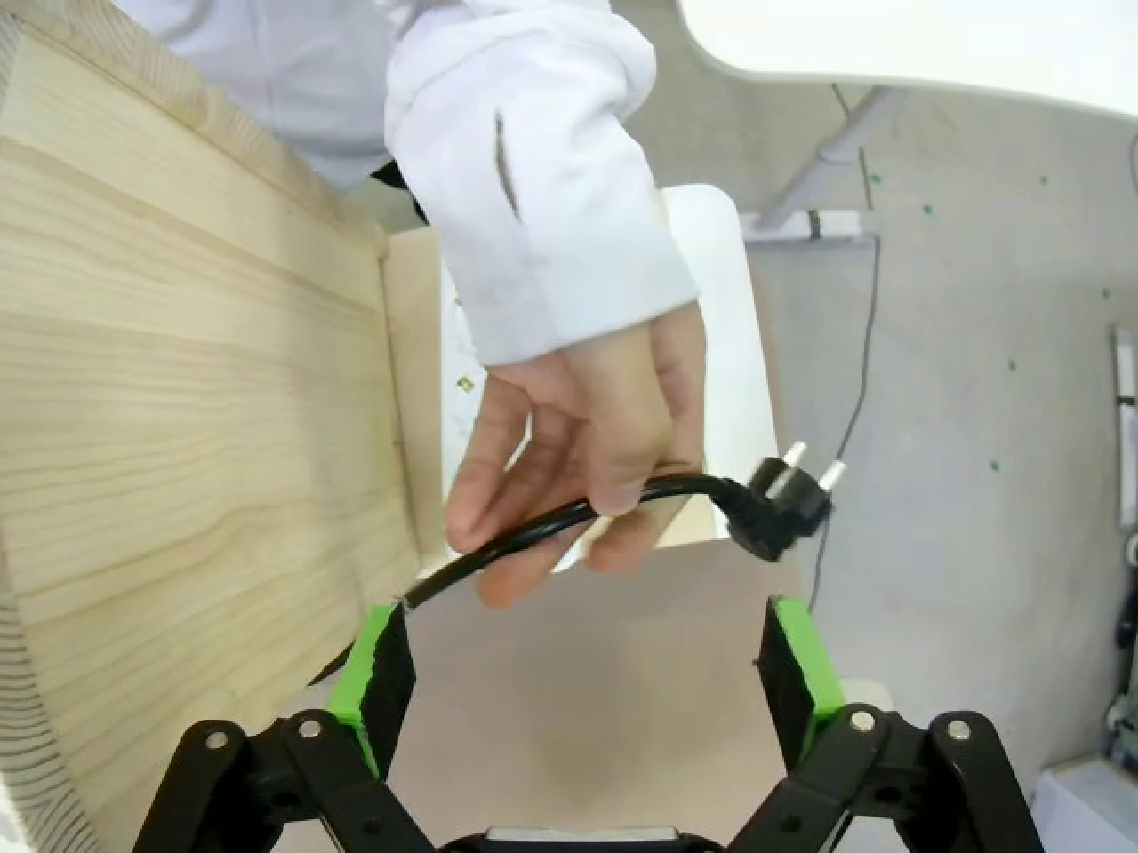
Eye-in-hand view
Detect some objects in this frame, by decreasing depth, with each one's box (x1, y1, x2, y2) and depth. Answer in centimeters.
white table: [386, 185, 777, 574], 31.8 cm
wooden box: [0, 0, 420, 853], 15.9 cm

